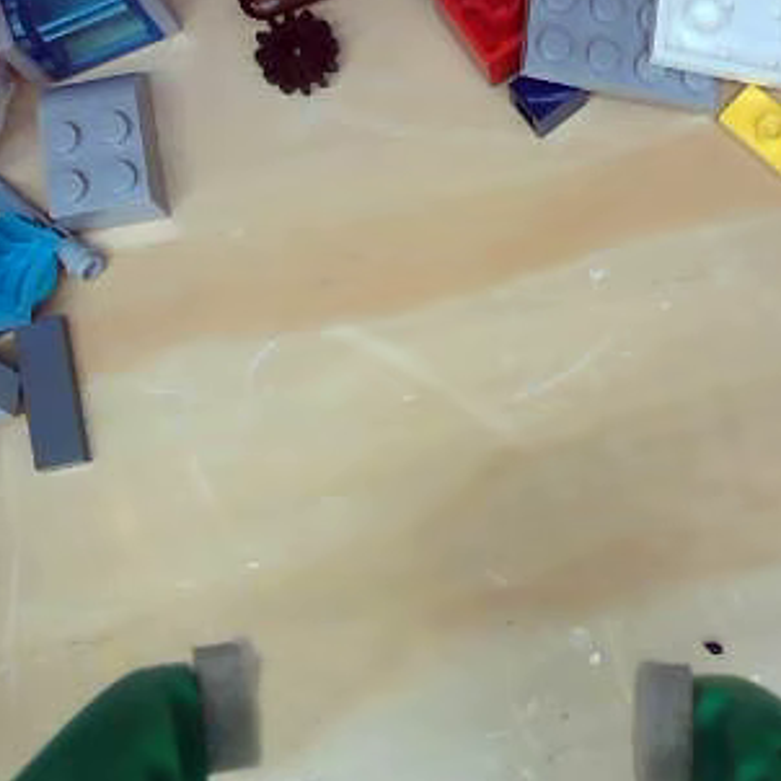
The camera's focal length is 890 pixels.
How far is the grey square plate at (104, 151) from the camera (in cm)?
14.0
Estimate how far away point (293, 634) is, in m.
0.144
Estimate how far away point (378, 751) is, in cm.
14.1
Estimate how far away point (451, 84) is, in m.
0.153
